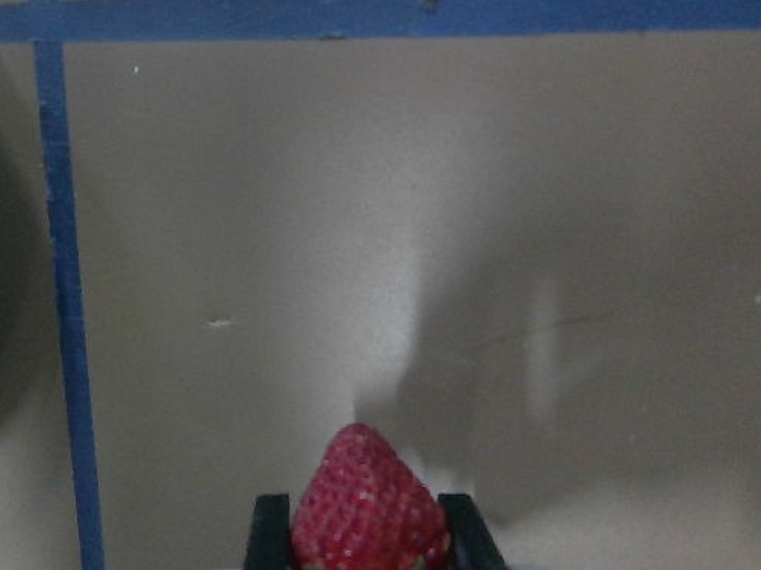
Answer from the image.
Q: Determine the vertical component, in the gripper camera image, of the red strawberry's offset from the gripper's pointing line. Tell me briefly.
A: Roughly 1.5 cm up.
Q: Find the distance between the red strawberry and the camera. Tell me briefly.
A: The depth is 13.2 cm.
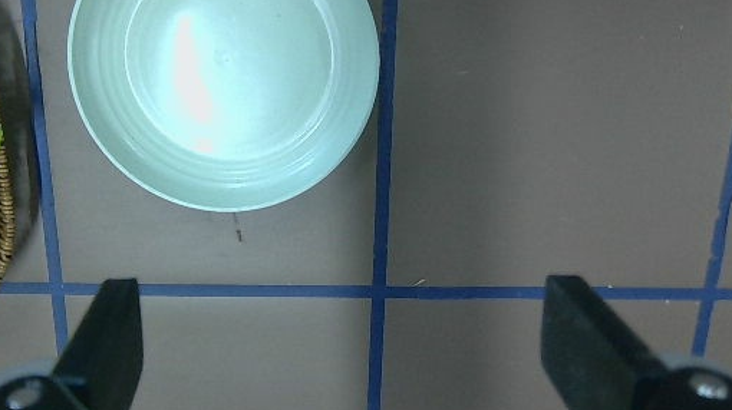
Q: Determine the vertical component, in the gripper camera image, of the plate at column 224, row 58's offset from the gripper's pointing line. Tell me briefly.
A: Roughly 2.5 cm up.
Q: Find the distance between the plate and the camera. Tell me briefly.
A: The depth is 44.4 cm.
